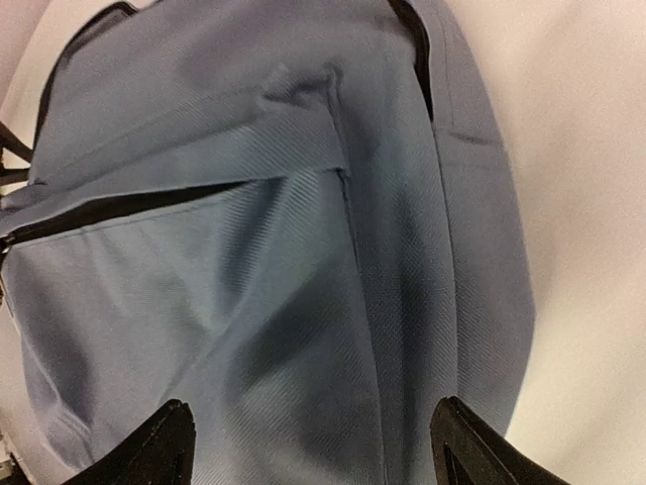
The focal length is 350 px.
If the gripper's lateral error is its position minus the black zipper at pixel (x=104, y=209)'s, with rightward positive in the camera view, is that error positive or negative?
(A) positive
(B) negative
A
To approach the black zipper at pixel (x=104, y=209) from its side facing toward the gripper, should you come in from the right or left, in the camera's view?
(A) left
(B) right
B
